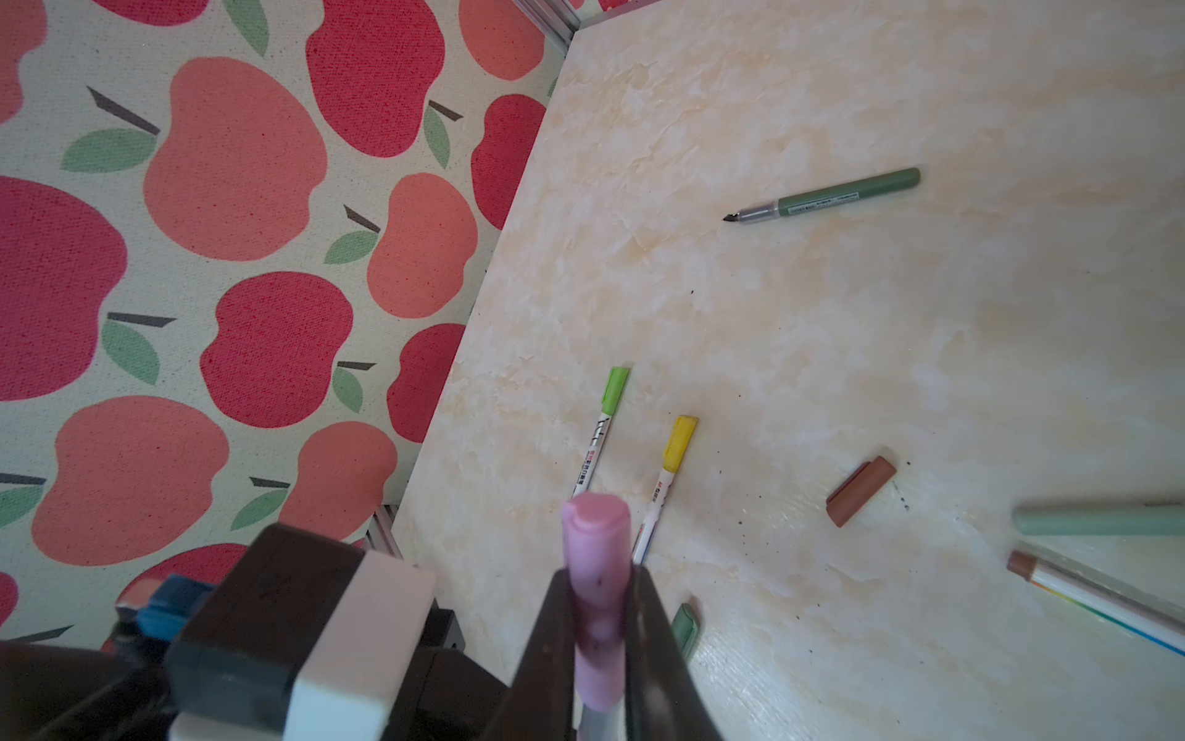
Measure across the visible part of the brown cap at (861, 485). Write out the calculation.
Real span ≈ 4.1 cm
Opposite edges: (830, 517), (886, 460)
Span in the image = √((886 - 830)² + (517 - 460)²) = 80 px
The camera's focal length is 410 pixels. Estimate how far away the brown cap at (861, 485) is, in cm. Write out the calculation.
Depth = focal length · real span / span in the image = 410 · 4.1 / 80 = 21.0 cm
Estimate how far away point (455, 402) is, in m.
0.551
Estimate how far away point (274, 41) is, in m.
0.428
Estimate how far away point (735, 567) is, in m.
0.268
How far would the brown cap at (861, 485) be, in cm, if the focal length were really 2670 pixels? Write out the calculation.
Depth = focal length · real span / span in the image = 2670 · 4.1 / 80 = 136.8 cm
